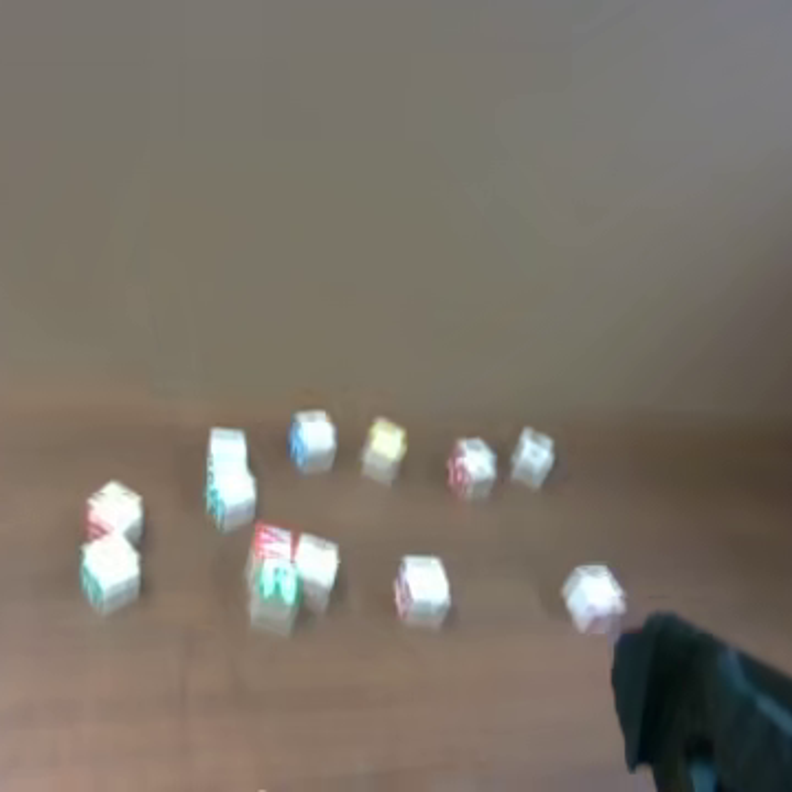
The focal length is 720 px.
What gripper opening do I need for the whitish block at pixel (x=106, y=553)?

About 38 mm

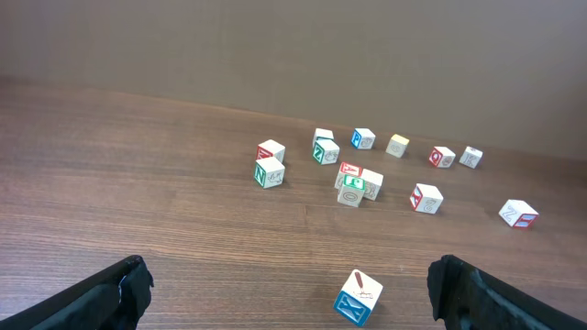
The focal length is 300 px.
What gripper opening do I need for the sketch cube at pixel (x=270, y=169)?

About 40 mm

